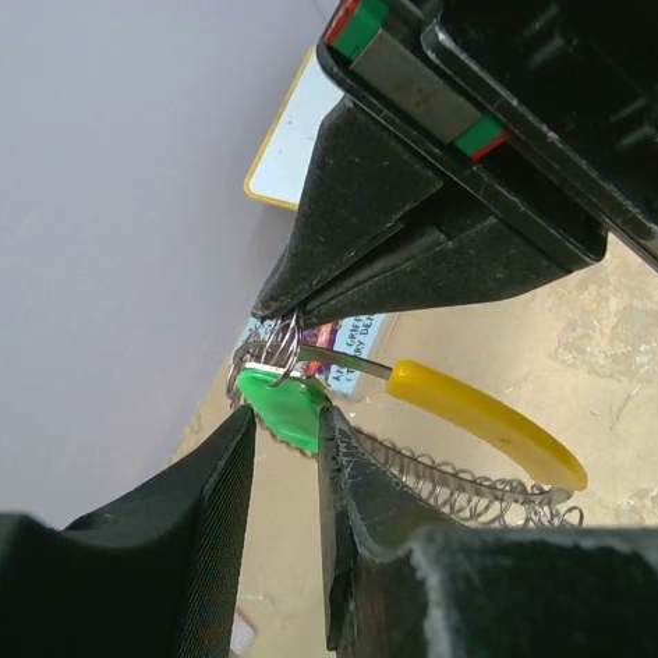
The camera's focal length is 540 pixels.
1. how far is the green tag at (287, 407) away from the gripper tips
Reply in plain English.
The gap from the gripper tips to the green tag at (287, 407) is around 0.2 in.
